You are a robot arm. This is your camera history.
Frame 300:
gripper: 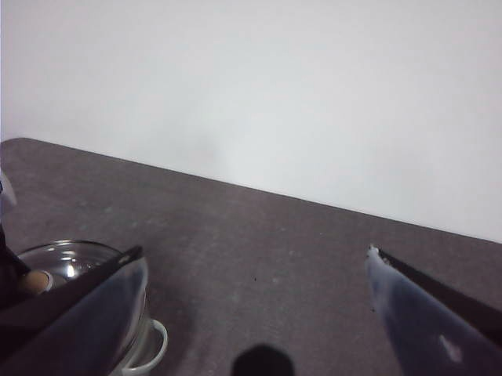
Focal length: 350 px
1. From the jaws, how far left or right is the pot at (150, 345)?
0.136 m left
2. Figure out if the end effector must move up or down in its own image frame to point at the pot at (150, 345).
Down
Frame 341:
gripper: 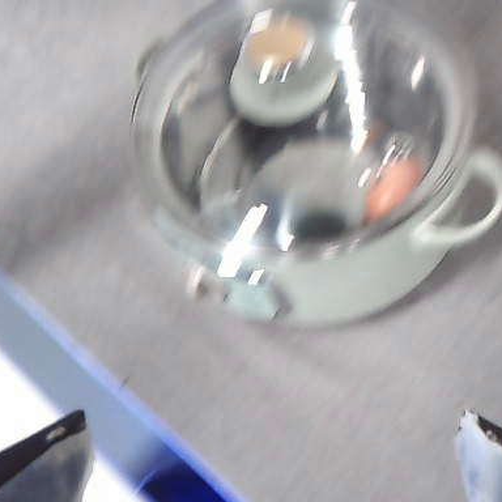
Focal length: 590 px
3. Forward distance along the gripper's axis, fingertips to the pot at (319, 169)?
0.431 m
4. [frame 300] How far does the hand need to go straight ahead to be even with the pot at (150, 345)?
0.234 m
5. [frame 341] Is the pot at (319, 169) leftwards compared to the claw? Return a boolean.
False
